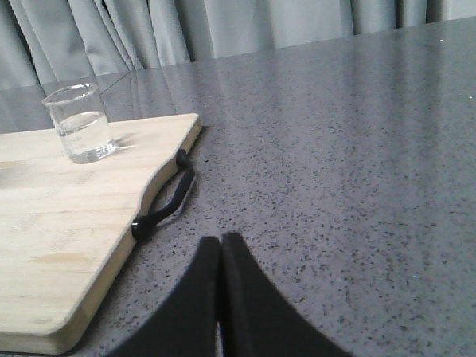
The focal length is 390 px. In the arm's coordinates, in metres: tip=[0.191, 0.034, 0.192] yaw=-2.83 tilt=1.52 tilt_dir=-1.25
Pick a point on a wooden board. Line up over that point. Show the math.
Wooden board: pixel (39, 238)
Where the gripper would land: below the image
Error right in the image ≈ -0.133 m
Error up in the image ≈ 0.121 m
Image right, in the arm's axes = (cos(yaw), sin(yaw)) = (cos(-2.83), sin(-2.83)) = (-0.952, -0.307)
Image up, in the arm's axes = (-sin(yaw), cos(yaw)) = (0.307, -0.952)
Move = error right × image right + error up × image up = -0.133 × (-0.952, -0.307) + 0.121 × (0.307, -0.952) = (0.164, -0.074) m
Goal = tip + move = (0.191, 0.034) + (0.164, -0.074) = (0.355, -0.040) m
Distance to move = √(0.164² + (-0.074)²) = 0.180 m
Lined up before moving (within 0.02 m)? 0.180 ≥ 0.02, so no
